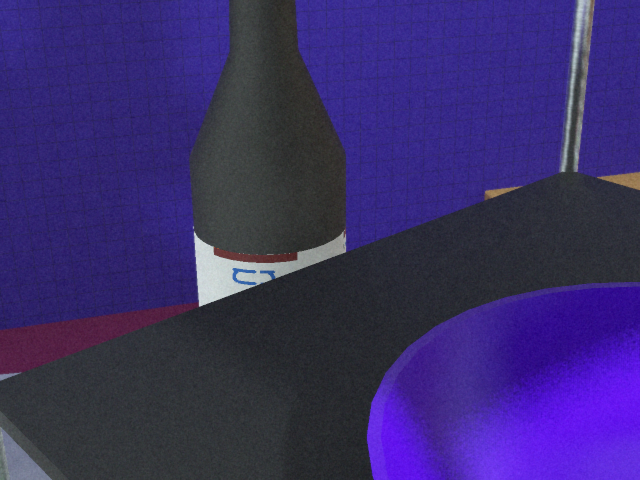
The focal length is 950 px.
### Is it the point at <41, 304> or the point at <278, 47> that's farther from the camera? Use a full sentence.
Of the point at <41, 304> and the point at <278, 47>, the more distant from the viewpoint is the point at <41, 304>.

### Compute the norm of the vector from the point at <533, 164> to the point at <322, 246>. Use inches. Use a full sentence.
A string stretched from the point at <533, 164> to the point at <322, 246> would measure 102.5 in.

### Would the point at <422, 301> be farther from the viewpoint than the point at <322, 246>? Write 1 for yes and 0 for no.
0

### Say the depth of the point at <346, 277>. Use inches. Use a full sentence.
The image puts the point at <346, 277> at a depth of 13.5 in.

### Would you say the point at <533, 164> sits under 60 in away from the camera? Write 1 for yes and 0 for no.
0

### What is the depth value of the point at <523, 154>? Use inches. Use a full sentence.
In this image, the depth of the point at <523, 154> is roughly 115.4 in.

